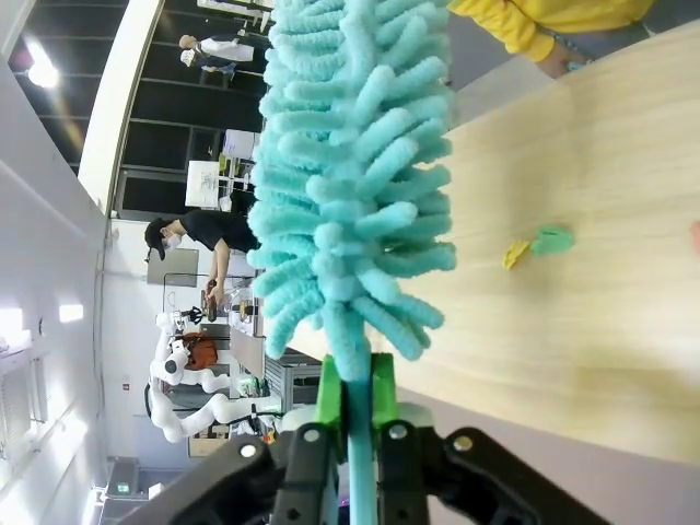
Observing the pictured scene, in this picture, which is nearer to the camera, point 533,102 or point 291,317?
point 291,317

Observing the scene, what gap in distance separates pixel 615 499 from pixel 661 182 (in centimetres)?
49.9

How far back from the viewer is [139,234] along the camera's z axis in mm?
5469

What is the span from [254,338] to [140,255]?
4.206 metres

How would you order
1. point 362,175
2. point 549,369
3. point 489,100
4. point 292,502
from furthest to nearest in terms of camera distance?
point 489,100 > point 549,369 > point 362,175 > point 292,502

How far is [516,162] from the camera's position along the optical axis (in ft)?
0.719

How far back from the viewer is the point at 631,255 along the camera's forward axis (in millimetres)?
150

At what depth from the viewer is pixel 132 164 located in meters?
5.319

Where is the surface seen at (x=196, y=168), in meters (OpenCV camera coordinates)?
(-1.780, -1.181, 4.243)

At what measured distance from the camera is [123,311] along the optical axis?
5.343 meters

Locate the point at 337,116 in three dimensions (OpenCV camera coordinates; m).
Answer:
(-0.004, -0.050, 0.121)

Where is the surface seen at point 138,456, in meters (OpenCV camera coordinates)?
(-3.463, 3.046, 5.315)

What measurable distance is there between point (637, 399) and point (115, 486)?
6.443 metres

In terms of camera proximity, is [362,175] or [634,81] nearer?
[362,175]

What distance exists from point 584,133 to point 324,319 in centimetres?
16.6

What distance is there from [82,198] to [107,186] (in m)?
1.011

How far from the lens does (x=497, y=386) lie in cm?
22.2

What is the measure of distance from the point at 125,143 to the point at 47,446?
14.781ft

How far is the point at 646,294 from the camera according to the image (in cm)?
14.2

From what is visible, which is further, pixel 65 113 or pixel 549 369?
pixel 65 113

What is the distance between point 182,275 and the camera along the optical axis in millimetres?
5777

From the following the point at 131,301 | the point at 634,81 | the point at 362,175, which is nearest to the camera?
the point at 362,175

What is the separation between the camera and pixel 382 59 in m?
0.122
